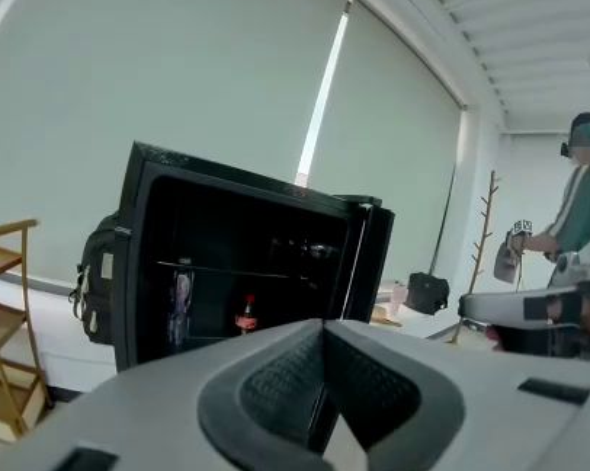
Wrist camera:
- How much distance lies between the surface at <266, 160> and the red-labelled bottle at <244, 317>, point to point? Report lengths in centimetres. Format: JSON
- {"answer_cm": 76.5}
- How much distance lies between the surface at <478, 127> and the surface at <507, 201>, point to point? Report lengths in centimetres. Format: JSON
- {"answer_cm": 118.8}
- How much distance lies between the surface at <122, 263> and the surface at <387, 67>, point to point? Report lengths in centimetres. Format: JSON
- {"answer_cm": 184.9}
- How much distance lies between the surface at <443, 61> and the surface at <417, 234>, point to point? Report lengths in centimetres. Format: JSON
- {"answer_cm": 168.7}
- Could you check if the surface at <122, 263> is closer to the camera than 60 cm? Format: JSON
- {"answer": true}
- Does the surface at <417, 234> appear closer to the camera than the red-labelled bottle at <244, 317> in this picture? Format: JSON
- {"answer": false}
